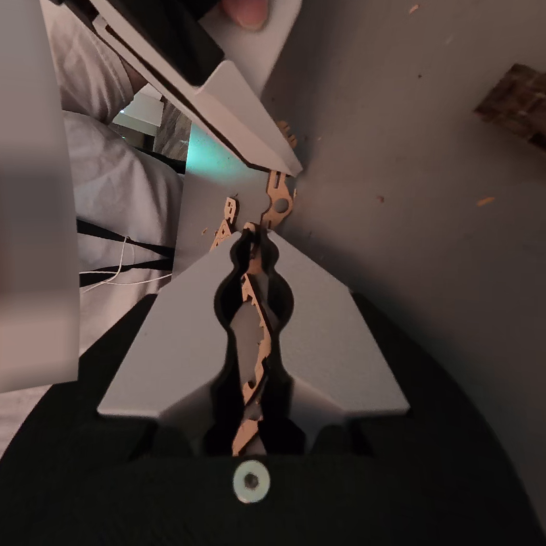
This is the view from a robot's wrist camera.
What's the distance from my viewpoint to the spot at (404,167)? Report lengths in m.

0.109m.

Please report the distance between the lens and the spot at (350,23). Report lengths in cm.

14.1cm.

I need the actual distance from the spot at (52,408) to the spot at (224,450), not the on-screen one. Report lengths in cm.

13.4cm.

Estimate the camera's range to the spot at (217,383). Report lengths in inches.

2.8in.

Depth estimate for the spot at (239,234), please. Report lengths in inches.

5.0in.

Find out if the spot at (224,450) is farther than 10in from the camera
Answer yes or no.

No.

